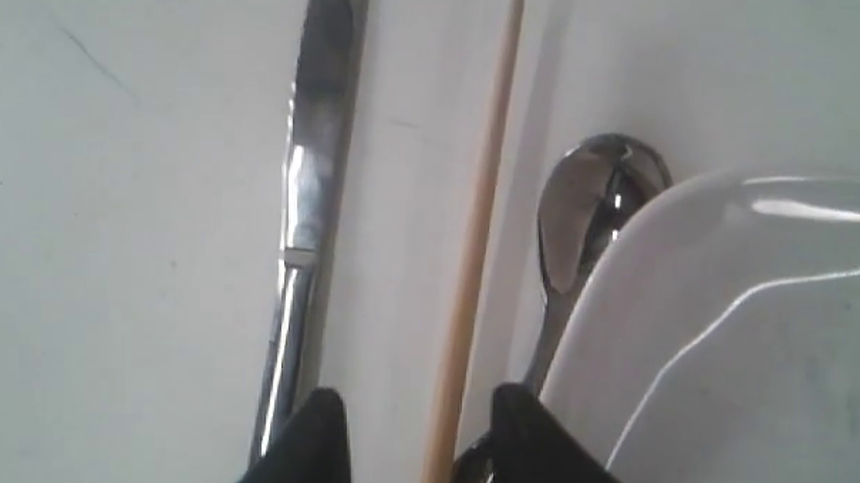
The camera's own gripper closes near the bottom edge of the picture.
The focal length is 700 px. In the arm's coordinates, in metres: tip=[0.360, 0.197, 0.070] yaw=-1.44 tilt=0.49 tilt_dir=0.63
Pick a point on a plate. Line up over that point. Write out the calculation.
Plate: at (707, 368)
Spot straight below the gripper: (454, 433)
Gap right in the picture ≈ 0.061 m
Gap up in the picture ≈ 0.018 m
Picture right, in the arm's axes = (cos(yaw), sin(yaw)) = (cos(-1.44), sin(-1.44)) = (0.130, -0.991)
Picture up, in the arm's axes = (-sin(yaw), cos(yaw)) = (0.991, 0.130)
Move = gap right × picture right + gap up × picture up = 0.061 × (0.130, -0.991) + 0.018 × (0.991, 0.130) = (0.026, -0.058) m
Goal = tip + move = (0.360, 0.197) + (0.026, -0.058) = (0.386, 0.139) m
Length of the move = √(0.026² + (-0.058)²) = 0.064 m
Lined up before moving (within 0.02 m)? 0.064 ≥ 0.02, so no
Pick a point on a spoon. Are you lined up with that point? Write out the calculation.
Spoon: at (611, 174)
Spot straight below the gripper: (454, 433)
Gap right in the picture ≈ 0.039 m
Gap up in the picture ≈ 0.065 m
Picture right, in the arm's axes = (cos(yaw), sin(yaw)) = (cos(-1.44), sin(-1.44)) = (0.130, -0.991)
Picture up, in the arm's axes = (-sin(yaw), cos(yaw)) = (0.991, 0.130)
Move = gap right × picture right + gap up × picture up = 0.039 × (0.130, -0.991) + 0.065 × (0.991, 0.130) = (0.069, -0.030) m
Goal = tip + move = (0.360, 0.197) + (0.069, -0.030) = (0.429, 0.167) m
Length of the move = √(0.069² + (-0.030)²) = 0.075 m
Lined up (within 0.02 m)? 0.075 ≥ 0.02, so no
